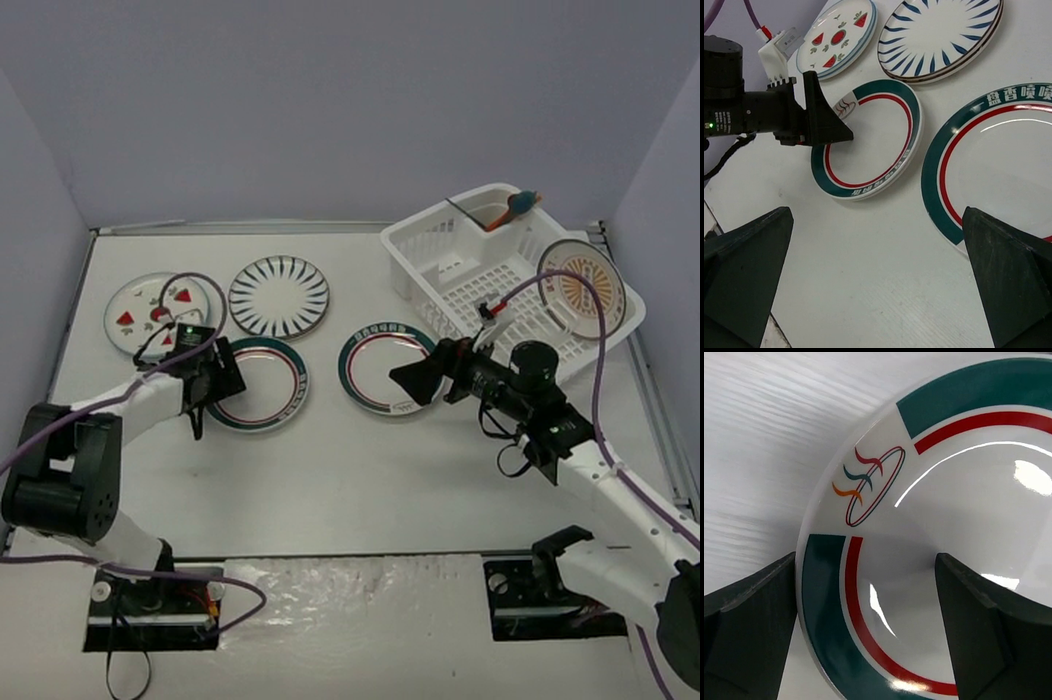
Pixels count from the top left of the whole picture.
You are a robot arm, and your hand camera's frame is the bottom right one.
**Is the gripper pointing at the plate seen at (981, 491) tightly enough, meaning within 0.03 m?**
Nope

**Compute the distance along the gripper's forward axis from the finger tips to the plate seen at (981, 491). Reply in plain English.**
The forward offset of the plate seen at (981, 491) from the gripper's fingertips along the gripper's pointing direction is 21 mm.

